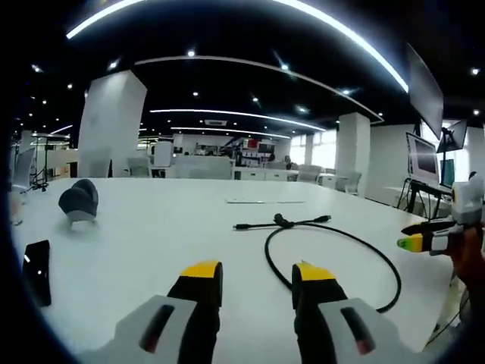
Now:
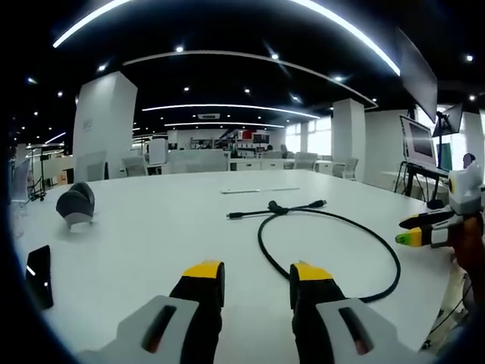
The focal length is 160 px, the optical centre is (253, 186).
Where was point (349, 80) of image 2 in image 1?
[356, 94]
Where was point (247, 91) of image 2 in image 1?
[255, 100]
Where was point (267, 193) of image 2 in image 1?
[272, 205]
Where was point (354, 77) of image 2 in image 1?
[361, 91]
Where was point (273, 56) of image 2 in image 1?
[283, 66]
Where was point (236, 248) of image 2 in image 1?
[243, 260]
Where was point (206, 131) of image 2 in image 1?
[212, 137]
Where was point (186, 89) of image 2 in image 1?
[195, 93]
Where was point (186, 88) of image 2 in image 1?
[195, 93]
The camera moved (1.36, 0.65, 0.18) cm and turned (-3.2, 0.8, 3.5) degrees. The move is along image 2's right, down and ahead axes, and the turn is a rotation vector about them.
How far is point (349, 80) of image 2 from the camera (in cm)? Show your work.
Match in image 1: (356, 94)
Lens distortion: too large to triangulate
Depth ~ 263.7 cm
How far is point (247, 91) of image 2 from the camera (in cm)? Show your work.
Match in image 1: (255, 100)
Lens distortion: too large to triangulate
Depth ~ 402.5 cm
